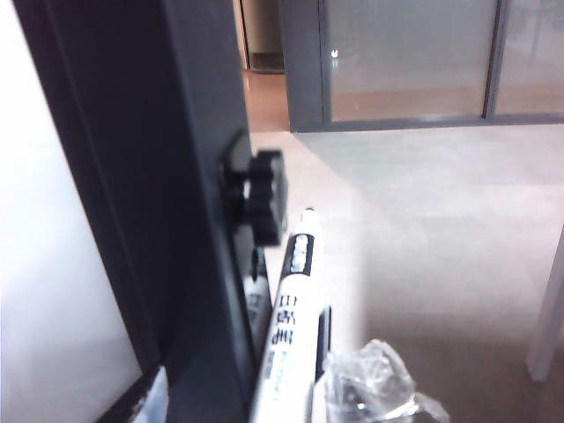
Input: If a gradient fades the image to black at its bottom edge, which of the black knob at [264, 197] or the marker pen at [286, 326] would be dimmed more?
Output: the marker pen
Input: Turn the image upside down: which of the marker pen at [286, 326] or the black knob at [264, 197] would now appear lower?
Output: the black knob
